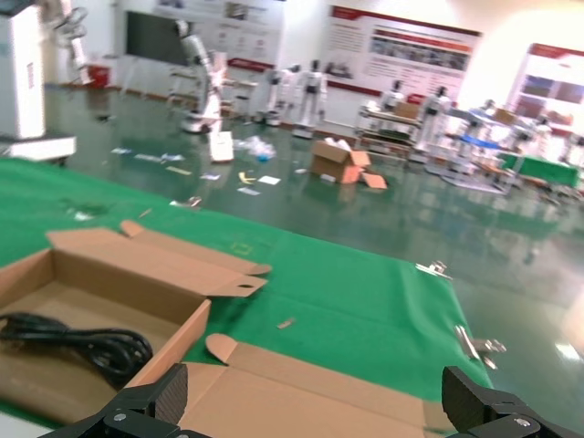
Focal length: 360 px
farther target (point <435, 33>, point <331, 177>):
Point <435, 33>
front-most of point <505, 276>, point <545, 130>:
Point <505, 276>
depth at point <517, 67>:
5.37 m
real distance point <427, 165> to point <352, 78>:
1.90 m
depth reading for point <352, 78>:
5.90 m
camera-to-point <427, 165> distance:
5.82 m
